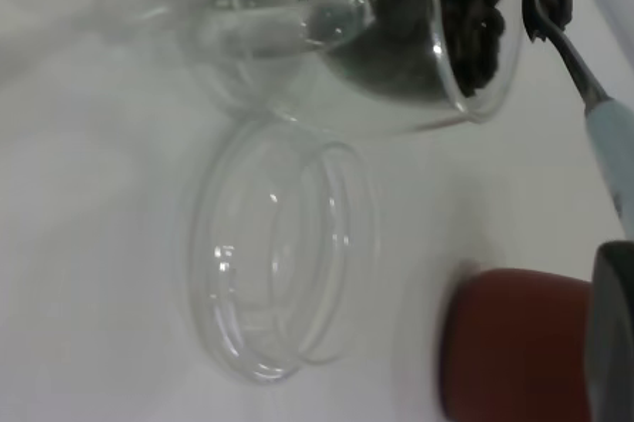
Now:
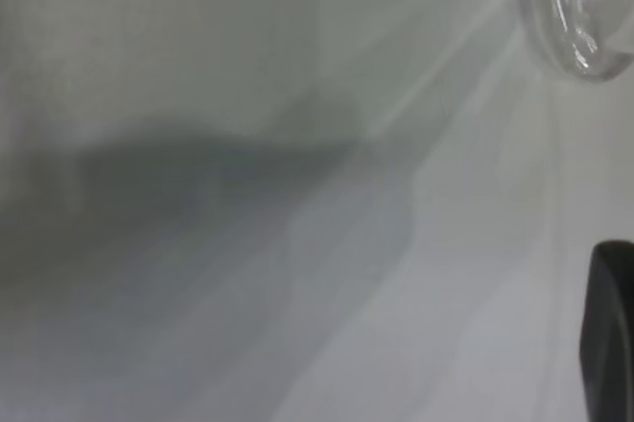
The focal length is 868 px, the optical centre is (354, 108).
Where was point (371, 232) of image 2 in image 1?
out of view
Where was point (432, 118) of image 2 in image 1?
[177, 393]
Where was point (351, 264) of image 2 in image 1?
out of view
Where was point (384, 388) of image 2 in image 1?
out of view
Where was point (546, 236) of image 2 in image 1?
out of view
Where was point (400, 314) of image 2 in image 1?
out of view
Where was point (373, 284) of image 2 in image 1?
out of view
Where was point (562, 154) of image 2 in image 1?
[288, 404]
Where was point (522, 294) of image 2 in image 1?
out of view
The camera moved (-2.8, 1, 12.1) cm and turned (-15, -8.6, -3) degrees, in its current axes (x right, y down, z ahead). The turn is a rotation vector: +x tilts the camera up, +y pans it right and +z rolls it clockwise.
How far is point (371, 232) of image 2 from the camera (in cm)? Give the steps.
In image 1: out of view, so can't triangulate
Depth: about 14.7 cm
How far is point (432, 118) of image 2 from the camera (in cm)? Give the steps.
In image 1: (177, 393)
Lens distortion: small
With the camera's turn undone = (177, 393) rotated by (15, 8.6, 3) degrees = (307, 147)
Disparity in x = 307 - 432 = -125 px
Pixels from centre = 307 - 354 = -47 px
Depth = (focal length * move right - pixels from centre * move ahead) / disparity = (868 * (-2.8) - (-47) * 12.1) / (-125) = (-2430.4 - (-568.7)) / (-125) = -1861.7 / (-125) = 14.9 cm
